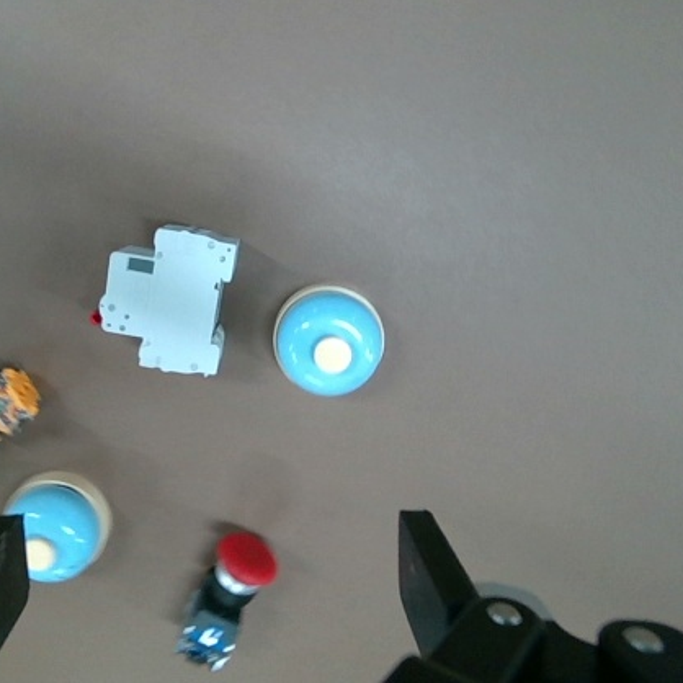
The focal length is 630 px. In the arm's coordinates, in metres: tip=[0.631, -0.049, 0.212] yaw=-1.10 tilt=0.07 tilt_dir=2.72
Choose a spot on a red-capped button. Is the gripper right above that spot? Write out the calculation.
Red-capped button: at (247, 559)
Where the gripper would land: (251, 335)
Offset right in the image ≈ -0.004 m
Offset up in the image ≈ -0.131 m
Image right, in the arm's axes = (cos(yaw), sin(yaw)) = (cos(-1.10), sin(-1.10)) = (0.454, -0.891)
Image up, in the arm's axes = (-sin(yaw), cos(yaw)) = (0.891, 0.454)
Move = offset right · image right + offset up · image up = -0.004 · (0.454, -0.891) + (-0.131) · (0.891, 0.454) = (-0.119, -0.056) m
Target = tip + move = (0.631, -0.049) + (-0.119, -0.056) = (0.512, -0.105) m
Length of the move = √((-0.119)² + (-0.056)²) = 0.132 m
Lined up (within 0.02 m)? 0.132 ≥ 0.02, so no
